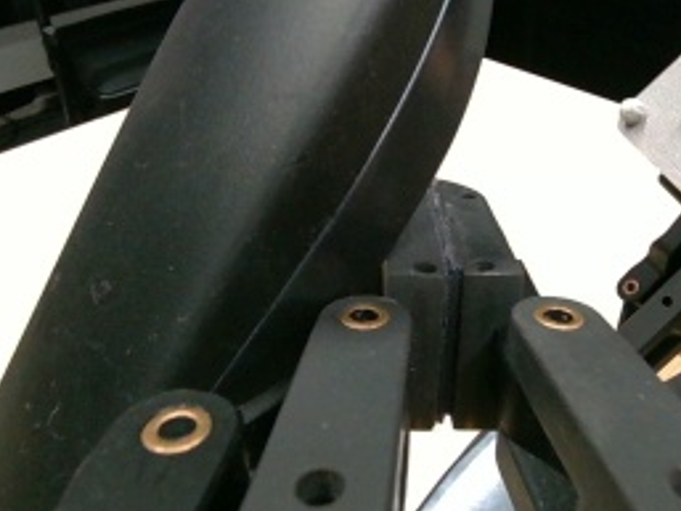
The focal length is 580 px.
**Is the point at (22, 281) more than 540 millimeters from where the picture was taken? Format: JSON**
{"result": false}

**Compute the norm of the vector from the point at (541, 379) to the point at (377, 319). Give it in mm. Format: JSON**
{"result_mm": 22}

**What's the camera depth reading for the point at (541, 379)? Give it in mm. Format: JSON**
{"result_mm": 66}

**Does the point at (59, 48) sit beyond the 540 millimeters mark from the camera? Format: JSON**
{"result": true}

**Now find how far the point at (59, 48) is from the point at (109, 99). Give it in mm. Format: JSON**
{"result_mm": 144}

